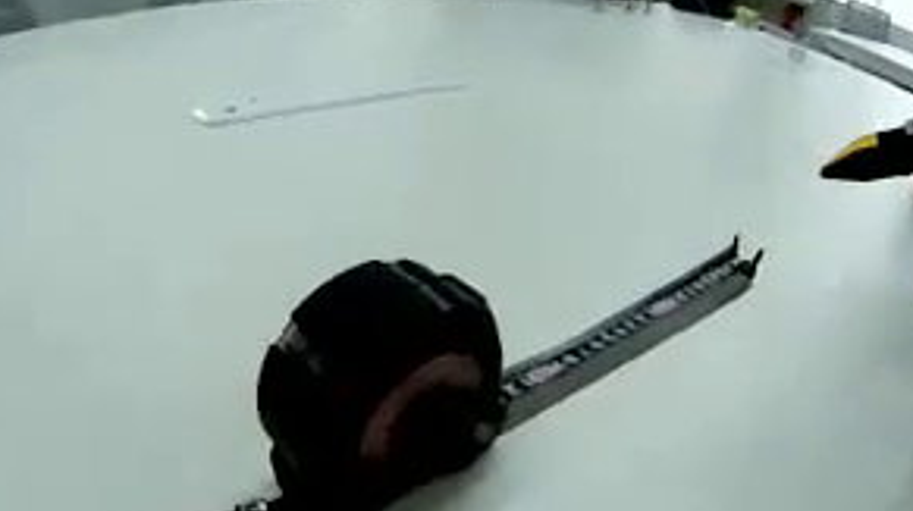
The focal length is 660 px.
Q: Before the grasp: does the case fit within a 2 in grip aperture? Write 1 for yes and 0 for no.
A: 0
